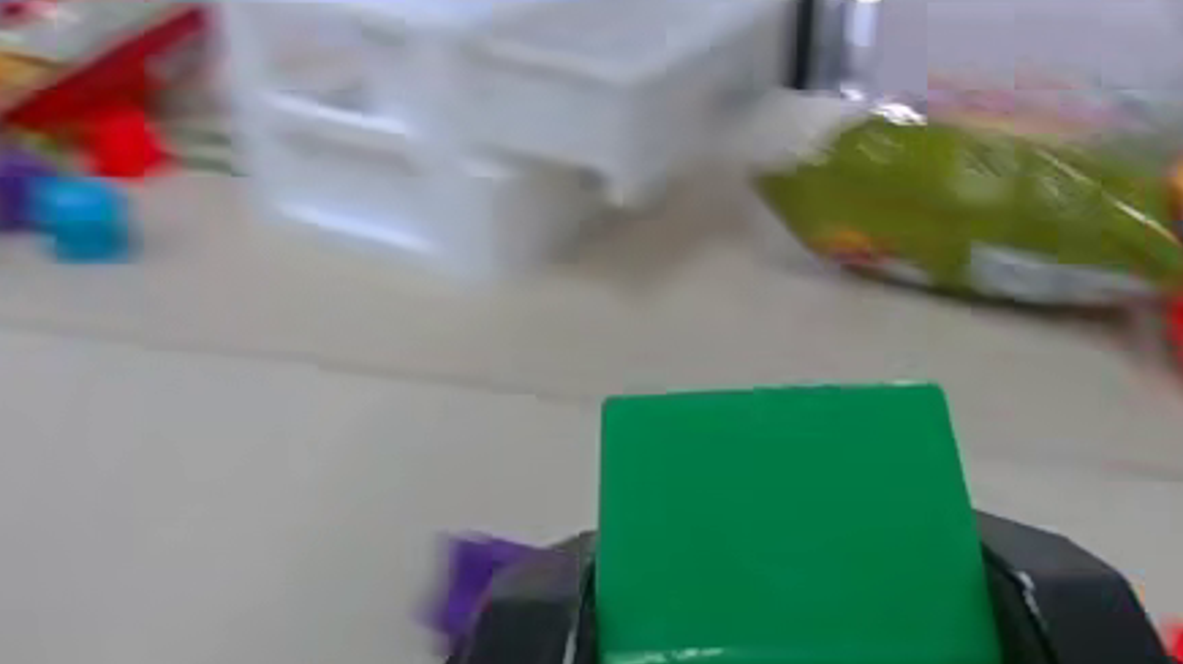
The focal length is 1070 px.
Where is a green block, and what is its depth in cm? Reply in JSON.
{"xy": [784, 591], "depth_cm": 7.9}
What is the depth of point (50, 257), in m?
0.48
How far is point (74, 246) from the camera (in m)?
0.45
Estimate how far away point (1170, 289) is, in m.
0.40
